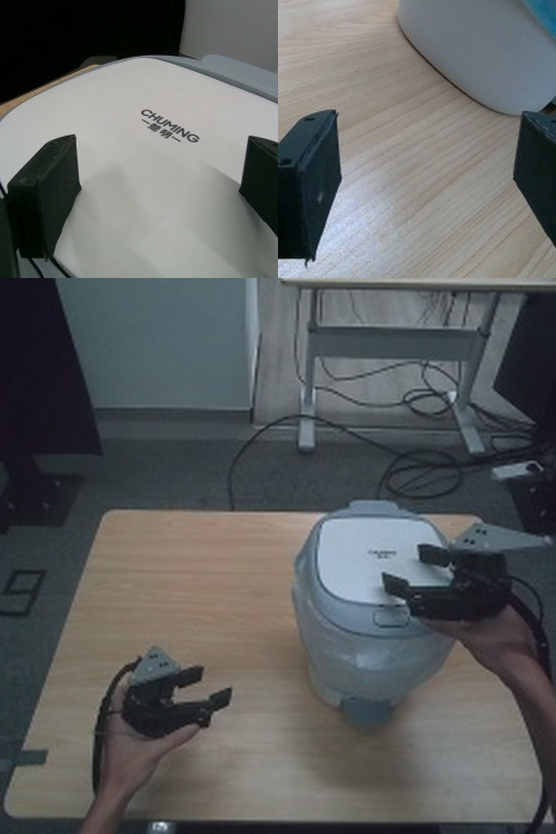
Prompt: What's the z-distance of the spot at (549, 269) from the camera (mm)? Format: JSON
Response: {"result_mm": 200}

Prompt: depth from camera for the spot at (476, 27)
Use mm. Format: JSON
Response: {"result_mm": 235}

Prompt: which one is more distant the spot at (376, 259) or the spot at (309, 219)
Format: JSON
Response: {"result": "spot at (376, 259)"}

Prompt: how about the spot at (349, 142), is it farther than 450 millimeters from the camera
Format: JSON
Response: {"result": false}

